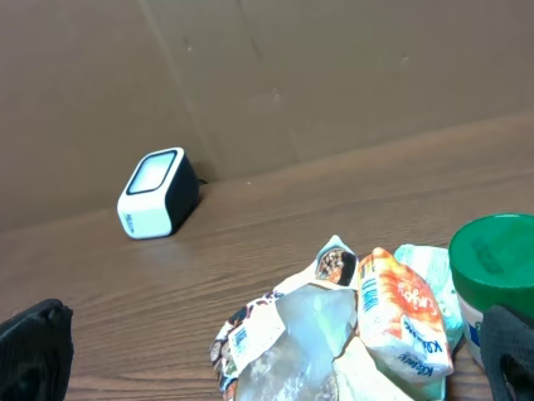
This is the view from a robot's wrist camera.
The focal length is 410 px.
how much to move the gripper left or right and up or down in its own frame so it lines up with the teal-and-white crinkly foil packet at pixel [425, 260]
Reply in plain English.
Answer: Aligning the claw with the teal-and-white crinkly foil packet at pixel [425, 260] in the end effector's frame takes 10.6 cm right and 12.2 cm down.
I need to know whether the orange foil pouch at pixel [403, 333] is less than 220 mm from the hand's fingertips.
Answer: Yes
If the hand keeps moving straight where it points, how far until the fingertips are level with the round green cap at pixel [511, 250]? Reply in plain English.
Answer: Along the gripper's pointing direction, the round green cap at pixel [511, 250] lies ahead of the fingertips by 12.1 cm.
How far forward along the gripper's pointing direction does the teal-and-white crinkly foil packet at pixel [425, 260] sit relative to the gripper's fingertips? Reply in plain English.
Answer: Ignoring sideways offset, the teal-and-white crinkly foil packet at pixel [425, 260] is ahead of the fingertips along the approach axis by 18.8 cm.
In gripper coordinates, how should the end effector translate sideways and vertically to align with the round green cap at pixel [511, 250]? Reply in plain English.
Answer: In the end effector's frame, pointing the fingers straight at the round green cap at pixel [511, 250] calls for a shift of 12.8 cm right and 6.5 cm down.
